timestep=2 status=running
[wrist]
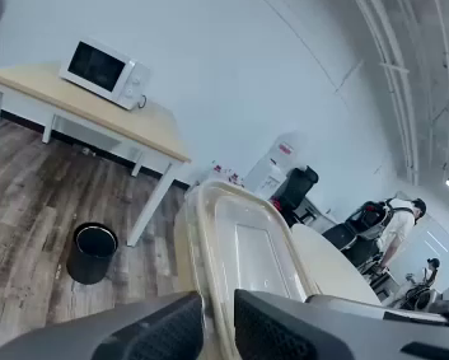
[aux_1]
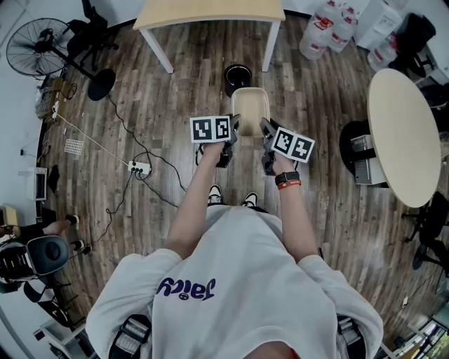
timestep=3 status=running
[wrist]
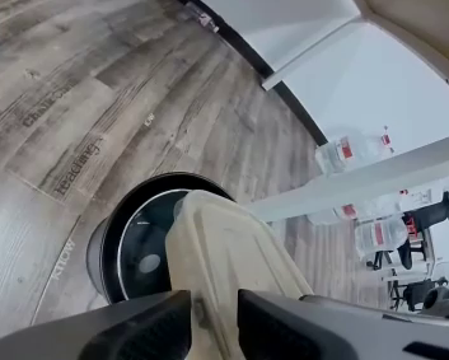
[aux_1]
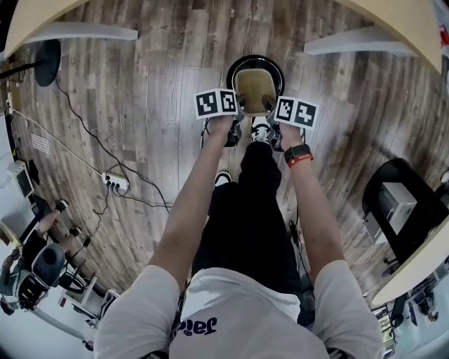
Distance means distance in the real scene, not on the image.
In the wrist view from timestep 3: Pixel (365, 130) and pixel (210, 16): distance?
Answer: roughly 1.38 m
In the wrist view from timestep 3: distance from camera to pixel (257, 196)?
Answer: 0.81 m or so.
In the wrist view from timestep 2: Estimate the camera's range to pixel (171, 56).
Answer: The camera is 1.65 m from pixel (171, 56).
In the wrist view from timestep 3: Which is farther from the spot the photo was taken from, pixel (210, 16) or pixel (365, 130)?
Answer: Pixel (365, 130).
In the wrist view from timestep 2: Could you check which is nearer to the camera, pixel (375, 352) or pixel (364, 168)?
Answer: Pixel (375, 352) is in front.
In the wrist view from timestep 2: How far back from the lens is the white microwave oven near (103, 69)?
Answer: Maybe 0.85 m.
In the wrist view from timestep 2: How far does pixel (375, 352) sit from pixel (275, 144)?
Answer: Roughly 2.67 m in a straight line.
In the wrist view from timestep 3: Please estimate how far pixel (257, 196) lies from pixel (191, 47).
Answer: I'd say 0.79 m.
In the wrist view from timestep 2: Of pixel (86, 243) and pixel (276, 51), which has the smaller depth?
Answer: Looks like pixel (86, 243).
